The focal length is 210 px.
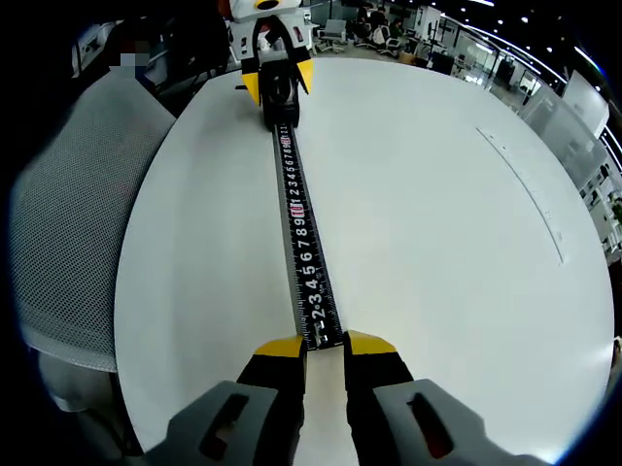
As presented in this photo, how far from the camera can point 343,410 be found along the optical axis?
0.101 meters

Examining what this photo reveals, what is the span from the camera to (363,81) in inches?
13.48

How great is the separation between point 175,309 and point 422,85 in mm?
636

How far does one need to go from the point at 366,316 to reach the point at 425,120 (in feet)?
1.022

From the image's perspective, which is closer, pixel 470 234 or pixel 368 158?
pixel 470 234

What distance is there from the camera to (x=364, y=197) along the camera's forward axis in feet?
0.595

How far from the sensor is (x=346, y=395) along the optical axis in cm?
10.6

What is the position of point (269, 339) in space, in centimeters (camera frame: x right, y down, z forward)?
(-3.3, 6.8, 12.6)

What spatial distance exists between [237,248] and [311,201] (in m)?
0.075

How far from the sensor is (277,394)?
0.056 m

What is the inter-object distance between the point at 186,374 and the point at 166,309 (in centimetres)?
5.7

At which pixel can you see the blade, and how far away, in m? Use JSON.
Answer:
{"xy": [303, 252], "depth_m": 0.138}

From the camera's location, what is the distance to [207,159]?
8.38 inches

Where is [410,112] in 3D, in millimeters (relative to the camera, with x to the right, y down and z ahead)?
(155, -214, 274)

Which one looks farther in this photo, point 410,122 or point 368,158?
point 410,122

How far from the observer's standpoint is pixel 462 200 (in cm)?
18.4

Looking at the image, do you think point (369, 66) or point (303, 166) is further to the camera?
point (369, 66)

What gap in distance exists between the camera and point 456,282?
142 mm
